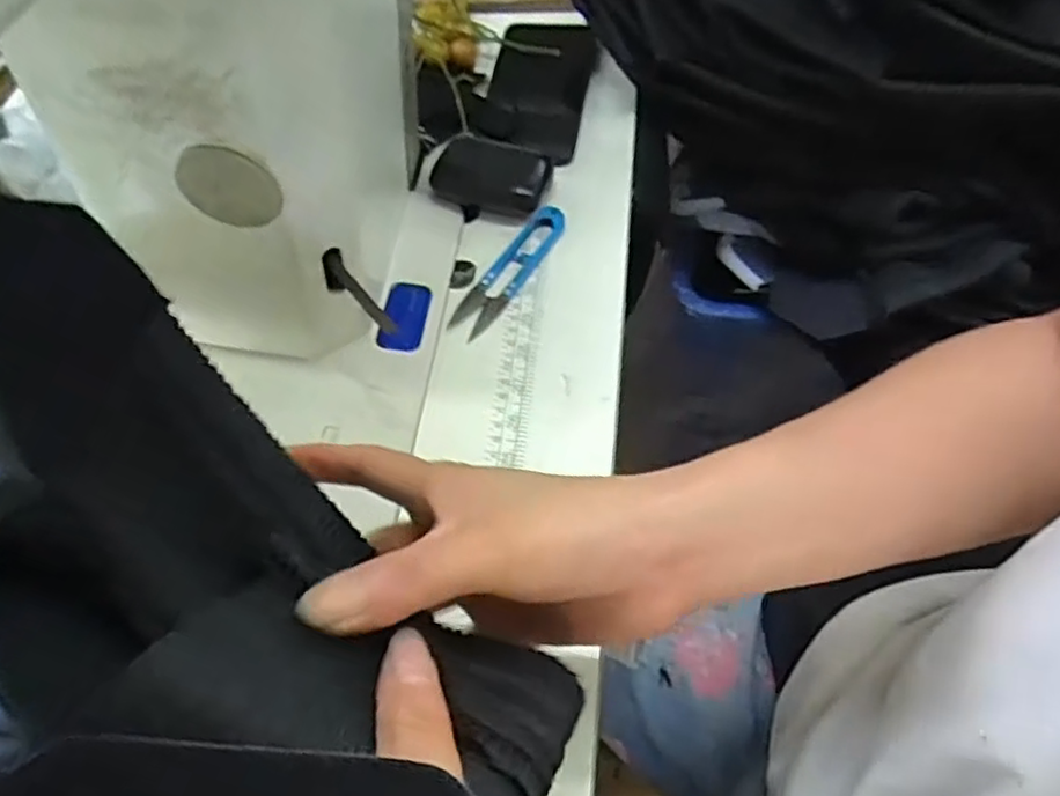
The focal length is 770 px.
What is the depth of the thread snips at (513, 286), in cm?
51.2
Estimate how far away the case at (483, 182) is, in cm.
54.6
